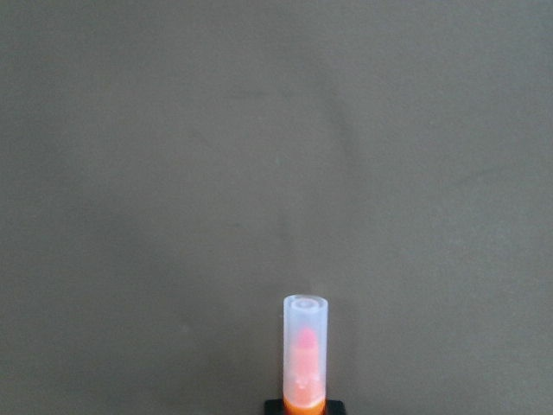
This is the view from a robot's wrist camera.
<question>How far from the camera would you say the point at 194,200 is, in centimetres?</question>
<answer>14.5 centimetres.</answer>
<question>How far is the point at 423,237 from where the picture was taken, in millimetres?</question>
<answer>149 millimetres.</answer>
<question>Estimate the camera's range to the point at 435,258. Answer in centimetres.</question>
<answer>15.0 centimetres.</answer>
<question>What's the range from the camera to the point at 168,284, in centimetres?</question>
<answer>15.0 centimetres.</answer>
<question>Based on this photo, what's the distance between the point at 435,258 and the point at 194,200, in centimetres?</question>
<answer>9.1 centimetres.</answer>
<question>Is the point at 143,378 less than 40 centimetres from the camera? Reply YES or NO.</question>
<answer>YES.</answer>
